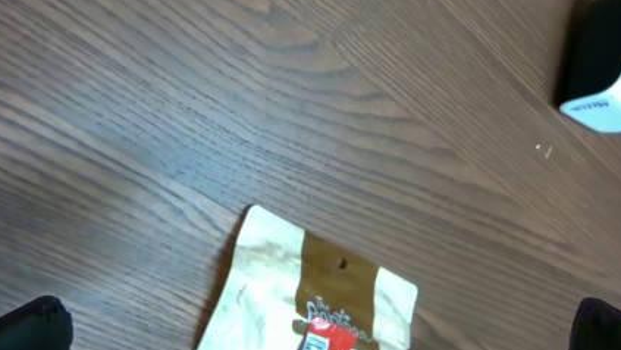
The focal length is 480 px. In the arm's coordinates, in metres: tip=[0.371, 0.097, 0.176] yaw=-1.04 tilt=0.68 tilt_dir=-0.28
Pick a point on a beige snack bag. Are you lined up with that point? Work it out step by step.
Beige snack bag: at (298, 278)
Spot straight below the gripper: (136, 214)
Error right in the image ~ 0.089 m
Error up in the image ~ -0.040 m
Image right, in the arm's axes = (cos(yaw), sin(yaw)) = (cos(-1.04), sin(-1.04)) = (0.506, -0.862)
Image up, in the arm's axes = (-sin(yaw), cos(yaw)) = (0.862, 0.506)
Move = error right * image right + error up * image up = 0.089 * (0.506, -0.862) + (-0.040) * (0.862, 0.506) = (0.011, -0.097) m
Target = tip + move = (0.371, 0.097) + (0.011, -0.097) = (0.382, 0.000) m
Distance to move = sqrt(0.011**2 + (-0.097)**2) = 0.098 m
Lined up (within 0.02 m)? 0.098 >= 0.02, so no
